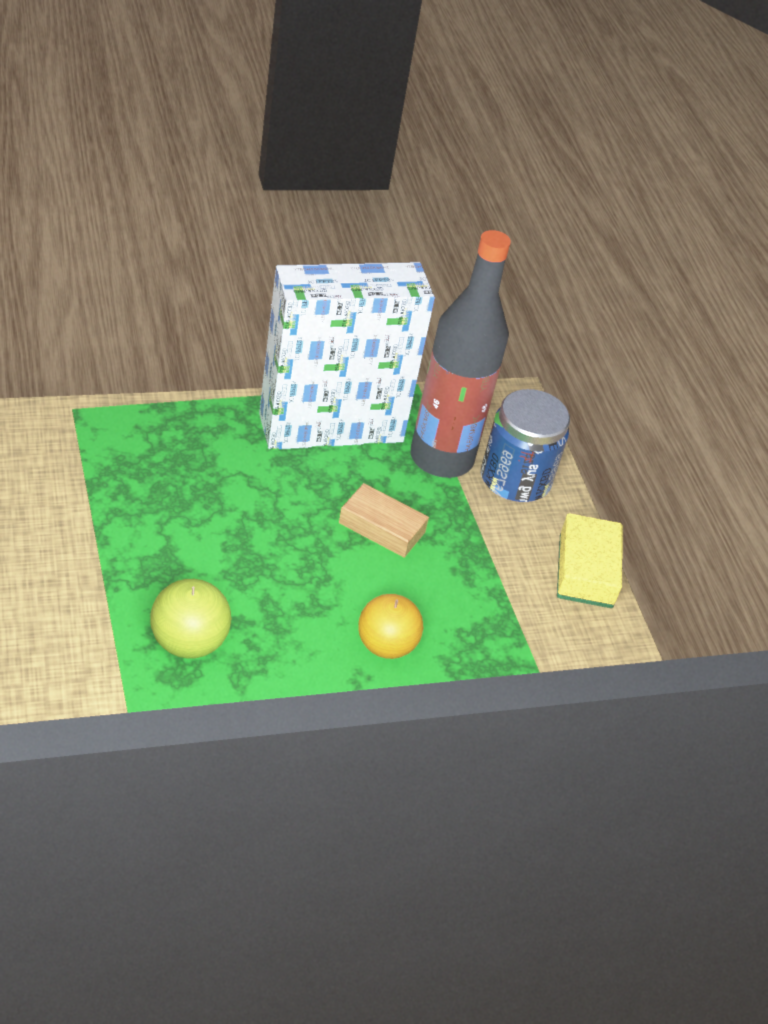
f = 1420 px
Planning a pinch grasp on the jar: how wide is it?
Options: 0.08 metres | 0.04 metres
0.08 metres

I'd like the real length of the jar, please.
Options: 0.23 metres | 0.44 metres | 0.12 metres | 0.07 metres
0.12 metres

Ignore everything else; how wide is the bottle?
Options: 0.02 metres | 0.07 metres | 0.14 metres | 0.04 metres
0.07 metres

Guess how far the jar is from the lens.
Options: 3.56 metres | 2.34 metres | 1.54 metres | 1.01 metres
1.54 metres

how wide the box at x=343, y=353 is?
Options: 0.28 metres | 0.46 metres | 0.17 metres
0.17 metres

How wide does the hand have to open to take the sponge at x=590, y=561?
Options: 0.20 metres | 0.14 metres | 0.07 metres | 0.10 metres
0.07 metres

